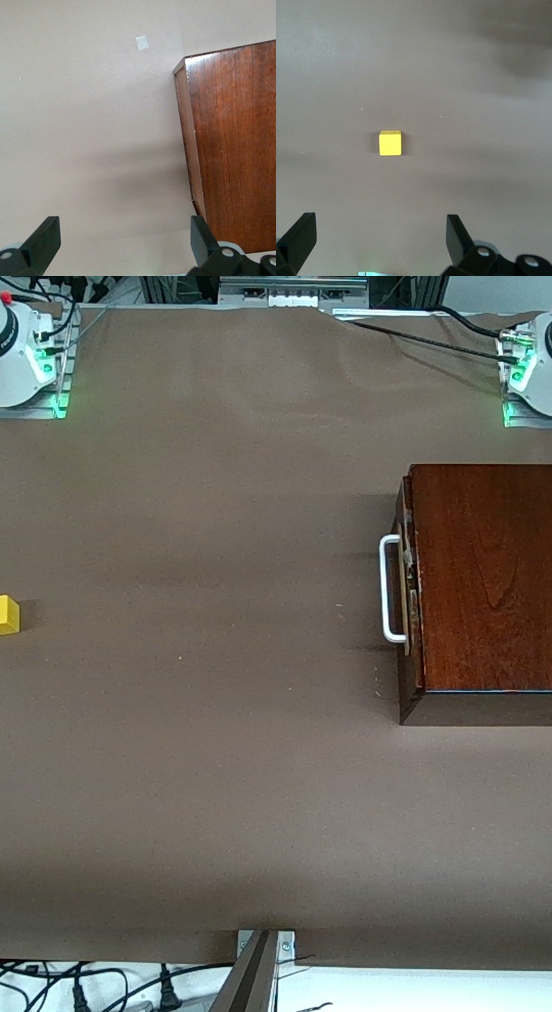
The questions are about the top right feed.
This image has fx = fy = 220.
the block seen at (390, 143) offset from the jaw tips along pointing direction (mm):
347
